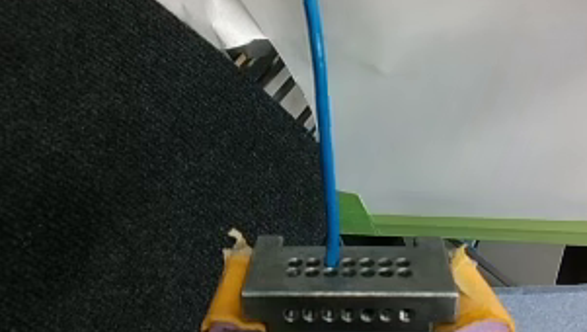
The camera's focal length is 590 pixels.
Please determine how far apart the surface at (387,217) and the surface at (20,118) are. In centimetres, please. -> Just about 26 cm.
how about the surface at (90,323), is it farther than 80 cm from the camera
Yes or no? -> No.
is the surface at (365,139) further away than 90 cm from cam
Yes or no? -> No.
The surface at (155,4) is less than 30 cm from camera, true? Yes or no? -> No.
